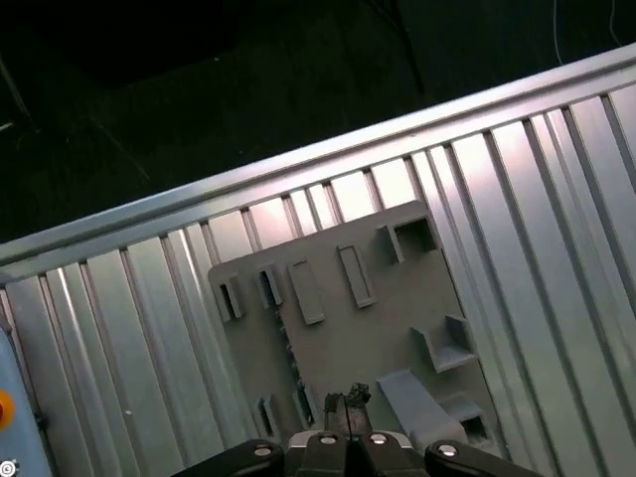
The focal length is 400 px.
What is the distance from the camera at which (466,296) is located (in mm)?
363

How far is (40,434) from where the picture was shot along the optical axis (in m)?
0.333

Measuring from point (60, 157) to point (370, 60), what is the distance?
0.981 metres

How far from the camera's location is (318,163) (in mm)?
370

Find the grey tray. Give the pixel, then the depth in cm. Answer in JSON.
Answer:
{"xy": [348, 339], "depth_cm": 35.4}

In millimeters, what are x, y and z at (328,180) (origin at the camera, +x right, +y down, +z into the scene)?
(11, -59, 370)

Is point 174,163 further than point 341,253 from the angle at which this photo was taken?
Yes

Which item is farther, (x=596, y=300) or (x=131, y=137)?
(x=131, y=137)

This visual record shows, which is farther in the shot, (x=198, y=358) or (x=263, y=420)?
(x=198, y=358)

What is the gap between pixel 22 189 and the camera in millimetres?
1171

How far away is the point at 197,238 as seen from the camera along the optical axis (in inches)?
14.37

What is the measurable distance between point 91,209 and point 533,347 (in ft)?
3.953

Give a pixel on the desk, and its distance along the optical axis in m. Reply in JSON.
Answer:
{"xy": [556, 199], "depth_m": 0.368}

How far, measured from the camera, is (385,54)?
3.907 feet

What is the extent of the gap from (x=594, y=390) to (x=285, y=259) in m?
0.309

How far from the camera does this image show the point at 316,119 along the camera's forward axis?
1.173m

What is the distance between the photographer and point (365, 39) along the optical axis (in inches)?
47.04

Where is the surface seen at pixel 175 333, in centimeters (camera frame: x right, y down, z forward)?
(-13.0, 8.2, 36.1)

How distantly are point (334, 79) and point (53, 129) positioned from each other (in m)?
0.862
